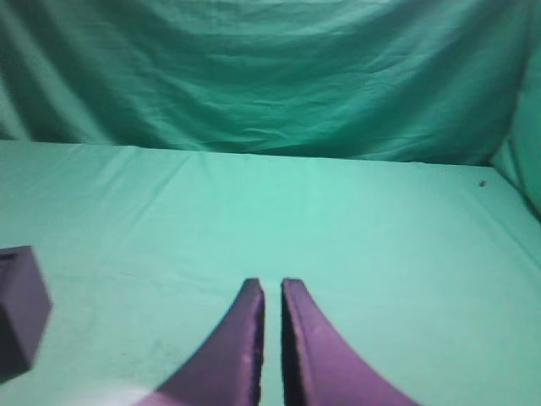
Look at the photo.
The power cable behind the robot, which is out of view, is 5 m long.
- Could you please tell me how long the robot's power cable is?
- The power cable is 5 m long.
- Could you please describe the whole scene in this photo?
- The photo shows a surface covered in green cloth, with more green fabric hanging behind it. A dark, box-like object is partly visible at the left edge, and two dark gripper fingers reach in from the bottom. There is also a tiny dark spot near the right side of the cloth.
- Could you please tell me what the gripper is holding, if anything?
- Nothing at all.
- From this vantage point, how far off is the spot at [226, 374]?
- 71mm
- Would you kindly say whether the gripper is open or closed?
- The gripper is mostly closed, with a narrow gap left between its fingertips.
